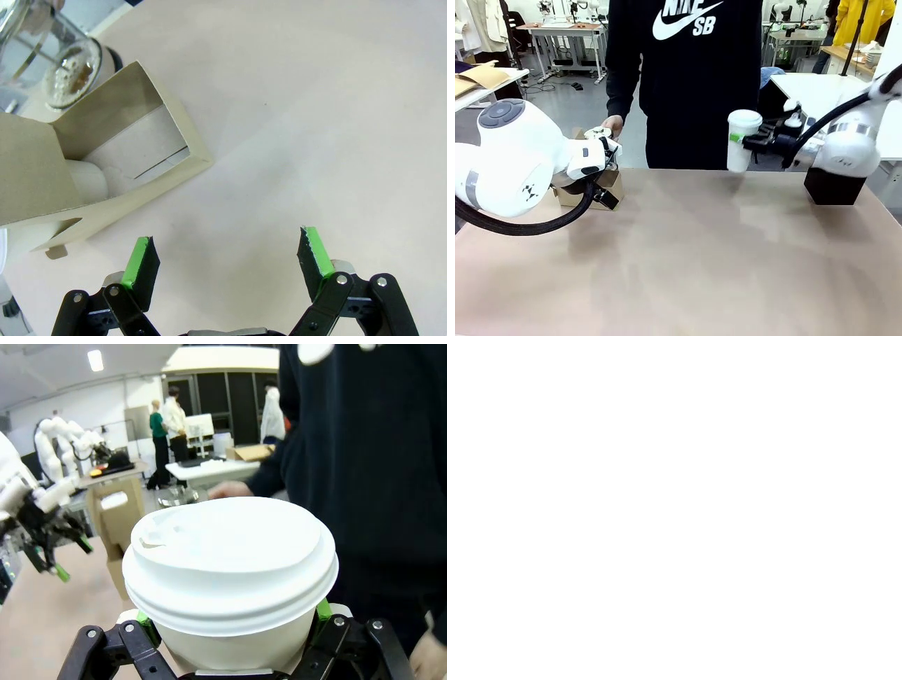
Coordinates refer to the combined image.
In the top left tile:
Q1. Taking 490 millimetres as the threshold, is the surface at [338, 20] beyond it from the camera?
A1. No.

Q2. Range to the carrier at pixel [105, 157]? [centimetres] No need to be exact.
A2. Approx. 26 centimetres.

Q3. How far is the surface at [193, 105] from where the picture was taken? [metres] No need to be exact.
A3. Approx. 0.25 metres.

